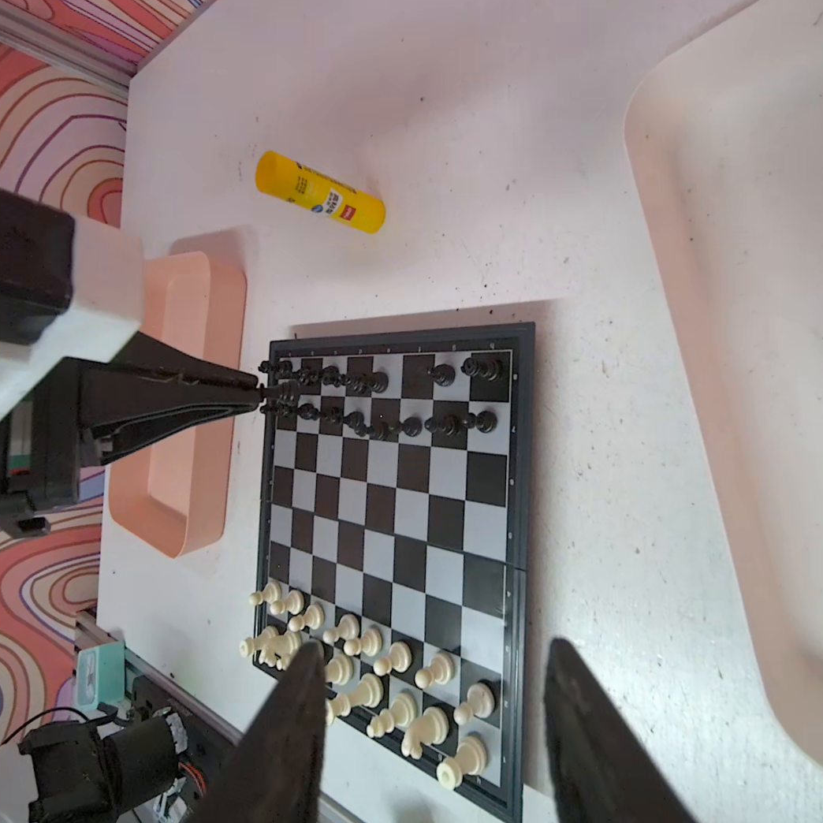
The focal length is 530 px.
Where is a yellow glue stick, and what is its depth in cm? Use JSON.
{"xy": [284, 180], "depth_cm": 33.6}
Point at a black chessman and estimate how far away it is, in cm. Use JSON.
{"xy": [478, 366], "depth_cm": 30.8}
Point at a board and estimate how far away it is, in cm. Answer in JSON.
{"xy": [394, 524], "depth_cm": 34.5}
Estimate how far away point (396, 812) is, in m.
0.355
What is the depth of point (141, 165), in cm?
71.0
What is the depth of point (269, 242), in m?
0.498
